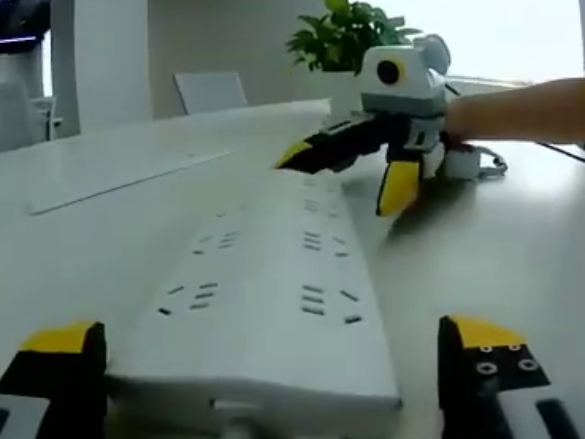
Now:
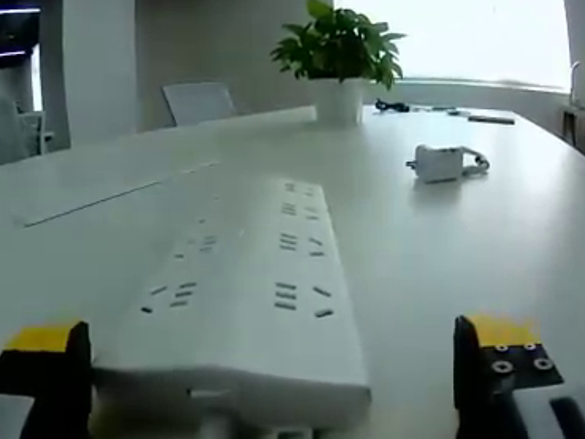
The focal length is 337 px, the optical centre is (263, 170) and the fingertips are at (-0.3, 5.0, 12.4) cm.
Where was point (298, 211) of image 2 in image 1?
[321, 208]
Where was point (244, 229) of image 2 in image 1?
[266, 225]
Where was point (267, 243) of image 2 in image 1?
[290, 242]
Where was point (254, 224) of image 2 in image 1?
[276, 220]
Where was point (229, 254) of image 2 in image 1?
[251, 252]
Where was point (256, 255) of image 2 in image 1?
[279, 255]
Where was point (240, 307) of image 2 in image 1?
[264, 312]
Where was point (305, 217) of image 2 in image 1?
[327, 215]
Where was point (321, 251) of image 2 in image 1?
[345, 251]
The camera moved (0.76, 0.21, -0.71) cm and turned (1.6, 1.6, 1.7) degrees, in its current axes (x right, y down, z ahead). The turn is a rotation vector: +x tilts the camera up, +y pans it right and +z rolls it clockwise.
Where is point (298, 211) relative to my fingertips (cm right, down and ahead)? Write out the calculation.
In image 1: (321, 208)
Lens distortion: small
Corrected for the turn = (321, 208) rotated by (-1.6, -1.6, -1.7) degrees = (313, 216)
Parallax in x = 313 - 298 = 15 px
Pixels from centre = 313 - 263 = 50 px
Depth = (focal length * move right - pixels from centre * move ahead) / parallax = (337 * 0.76 - 50 * (-0.71)) / 15 = (256.12 - (-35.5)) / 15 = 291.62 / 15 = 19.4 cm
Right of the camera = (x - centre x) * depth / focal length = (298 - 263) * 19.4 / 337 = 2.0 cm
Down from the camera = (y - centre y) * depth / focal length = (211 - 170) * 19.4 / 337 = 2.4 cm
From the fingertips = (right, down, depth) - fingertips = (2.0, 2.4, 19.4) - (-0.3, 5.0, 12.4) = (2.3, -2.6, 7.0) cm
Would the fingertips close on that exact spot? no
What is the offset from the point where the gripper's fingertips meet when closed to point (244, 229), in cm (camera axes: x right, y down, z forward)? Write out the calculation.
In image 1: (266, 225)
Lens distortion: small
Corrected for the turn = (266, 225) rotated by (-1.6, -1.6, -1.7) degrees = (258, 235)
Parallax in x = 258 - 244 = 14 px
Pixels from centre = 258 - 263 = -5 px
Depth = (focal length * move right - pixels from centre * move ahead) / parallax = (337 * 0.76 - (-5) * (-0.71)) / 14 = (256.12 - 3.55) / 14 = 252.57 / 14 = 18.0 cm
Right of the camera = (x - centre x) * depth / focal length = (244 - 263) * 18.0 / 337 = -1.0 cm
Down from the camera = (y - centre y) * depth / focal length = (229 - 170) * 18.0 / 337 = 3.2 cm
From the fingertips = (right, down, depth) - fingertips = (-1.0, 3.2, 18.0) - (-0.3, 5.0, 12.4) = (-0.7, -1.8, 5.6) cm
Would the fingertips close on that exact spot? no
